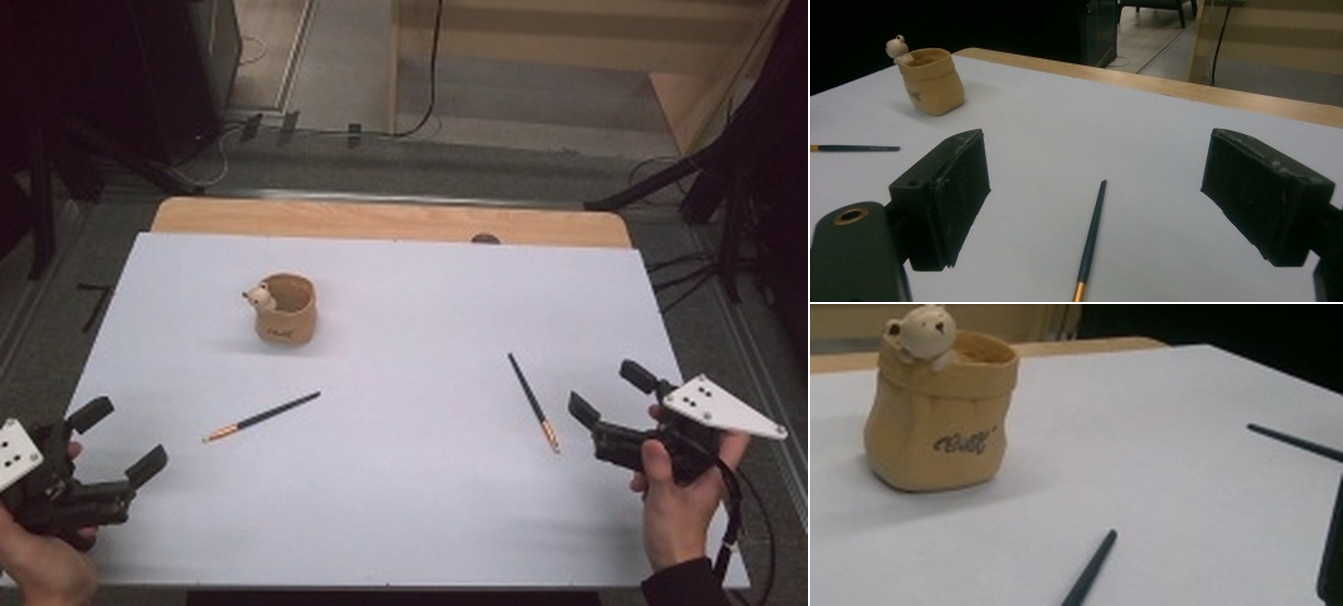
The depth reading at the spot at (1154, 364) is 0.661 m.
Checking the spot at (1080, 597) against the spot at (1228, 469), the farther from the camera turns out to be the spot at (1228, 469).
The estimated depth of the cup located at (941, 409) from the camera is 0.285 m.
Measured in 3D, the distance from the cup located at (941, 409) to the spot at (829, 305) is 1.492 m.
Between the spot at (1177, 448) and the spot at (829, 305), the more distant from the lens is the spot at (829, 305).
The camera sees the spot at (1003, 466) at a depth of 0.359 m.
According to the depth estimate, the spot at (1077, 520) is 0.320 m from the camera.
